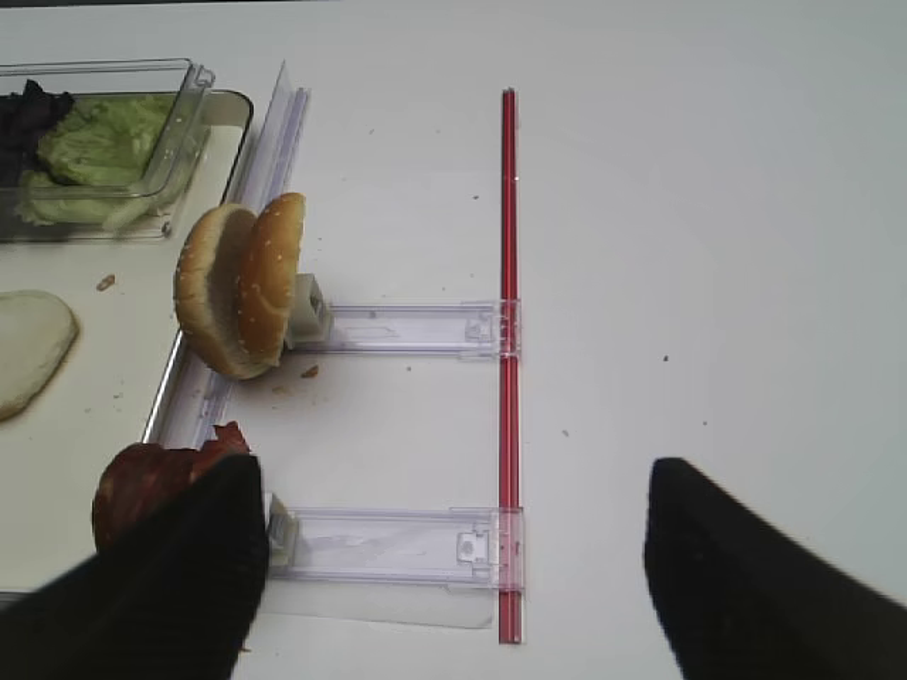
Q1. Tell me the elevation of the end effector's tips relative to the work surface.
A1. 21.8 centimeters.

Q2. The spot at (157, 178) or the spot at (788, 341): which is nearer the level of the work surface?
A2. The spot at (788, 341).

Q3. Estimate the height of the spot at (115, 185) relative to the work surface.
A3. 2.6 centimeters.

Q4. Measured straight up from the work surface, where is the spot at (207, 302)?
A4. 7.3 centimeters.

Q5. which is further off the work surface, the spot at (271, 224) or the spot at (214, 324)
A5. The spot at (271, 224).

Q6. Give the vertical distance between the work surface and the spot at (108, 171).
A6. 2.2 centimeters.

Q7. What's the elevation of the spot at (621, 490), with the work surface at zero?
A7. 0.0 centimeters.

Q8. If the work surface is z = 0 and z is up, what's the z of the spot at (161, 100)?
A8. 2.4 centimeters.

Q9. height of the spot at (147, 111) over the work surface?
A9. 2.6 centimeters.

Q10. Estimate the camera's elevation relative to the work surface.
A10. 33.4 centimeters.

